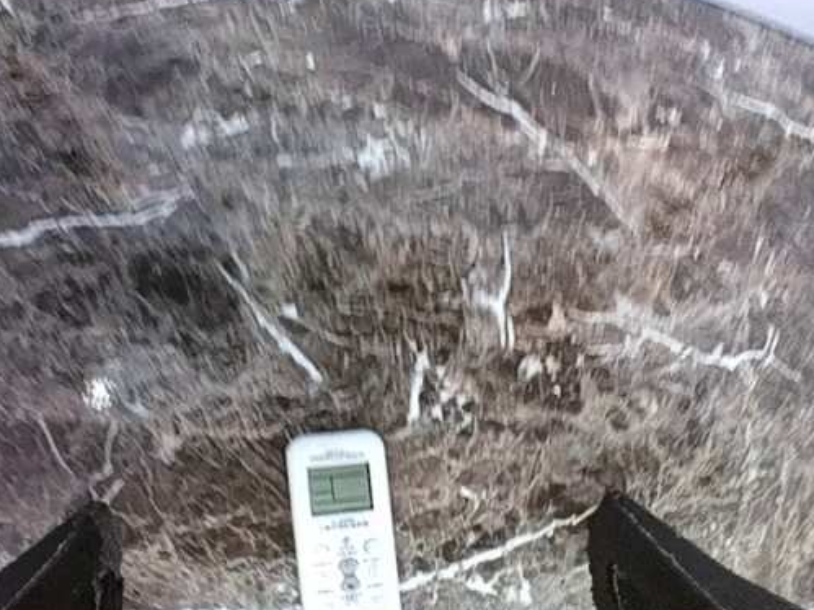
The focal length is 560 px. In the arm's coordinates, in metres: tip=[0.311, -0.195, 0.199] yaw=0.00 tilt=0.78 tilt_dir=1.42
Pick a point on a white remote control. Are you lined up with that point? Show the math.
White remote control: pixel (336, 470)
Spot straight below the gripper: (301, 476)
Offset right in the image ~ 0.017 m
Offset up in the image ~ 0.003 m
Image right, in the arm's axes = (cos(yaw), sin(yaw)) = (cos(0.00), sin(0.00)) = (1.000, 0.000)
Image up, in the arm's axes = (-sin(yaw), cos(yaw)) = (0.000, 1.000)
Move = offset right * image right + offset up * image up = 0.017 * (1.000, 0.000) + 0.003 * (0.000, 1.000) = (0.017, 0.003) m
Target = tip + move = (0.311, -0.195) + (0.017, 0.003) = (0.328, -0.192) m
Length of the move = sqrt(0.017**2 + 0.003**2) = 0.017 m
Lined up (within 0.02 m)? 0.017 < 0.02, so yes
